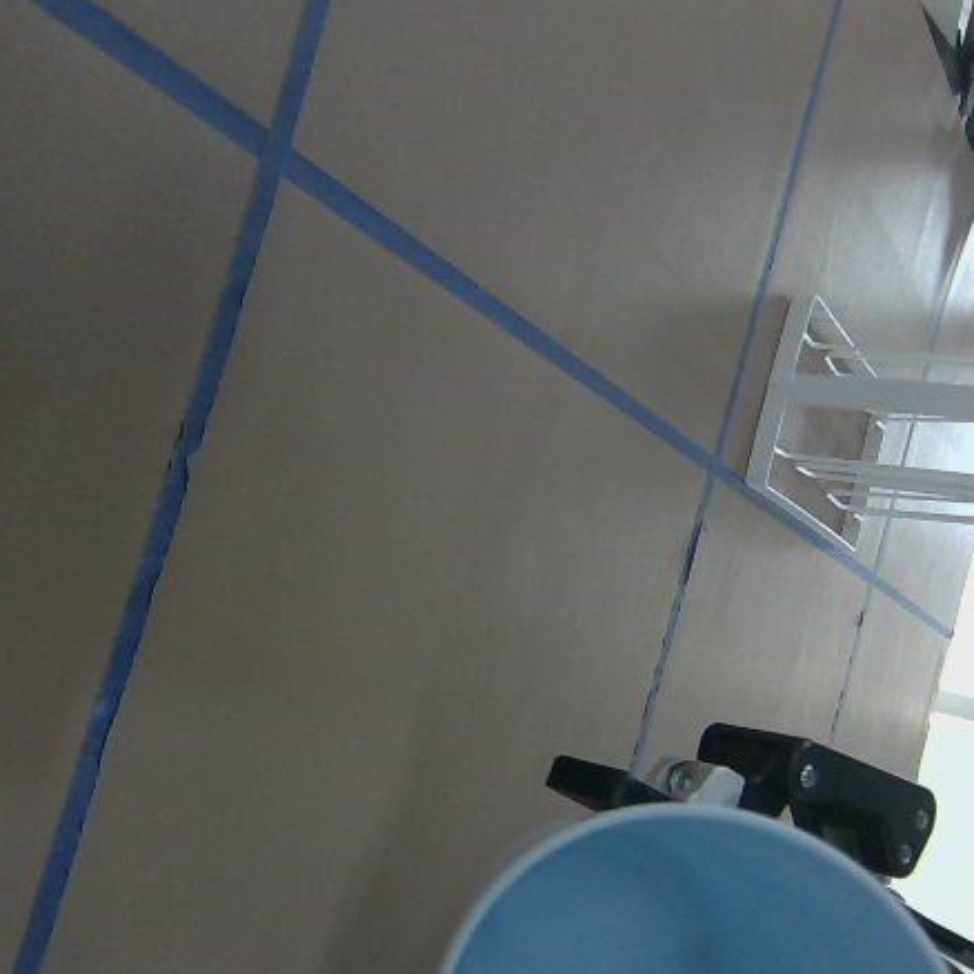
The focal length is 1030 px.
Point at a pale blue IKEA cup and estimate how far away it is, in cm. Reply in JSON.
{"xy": [666, 928], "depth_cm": 23.6}
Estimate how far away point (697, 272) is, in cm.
56.8
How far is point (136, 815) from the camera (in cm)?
33.5
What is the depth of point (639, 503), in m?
0.563
